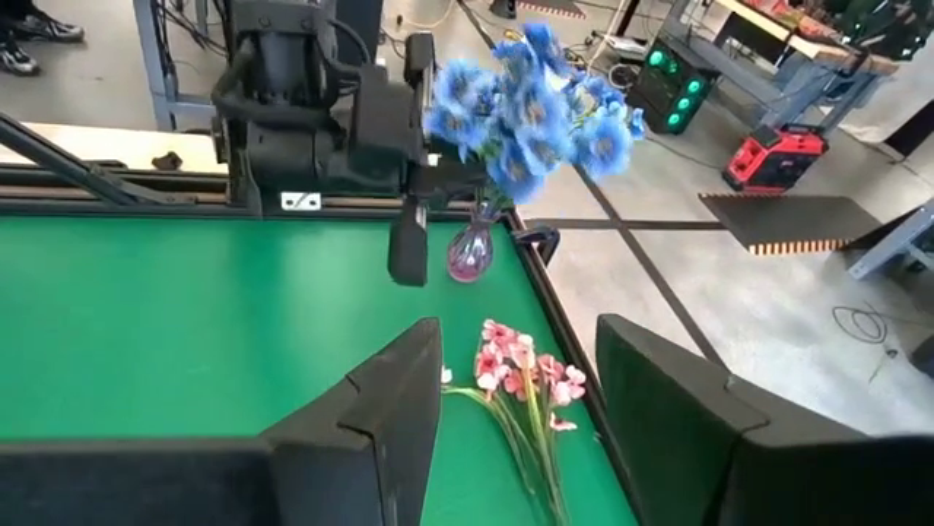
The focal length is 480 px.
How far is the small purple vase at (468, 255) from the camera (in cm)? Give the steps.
True span ≈ 10.6 cm
Edges: (452, 278), (498, 213)
Span in pixels = √((498 − 452)² + (278 − 213)²) = 80 px
Depth = focal length × true span ÷ span in pixels = 480 × 10.6 ÷ 80 = 63.6 cm
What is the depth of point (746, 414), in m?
0.064
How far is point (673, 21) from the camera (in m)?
3.317
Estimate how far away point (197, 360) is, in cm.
47.2
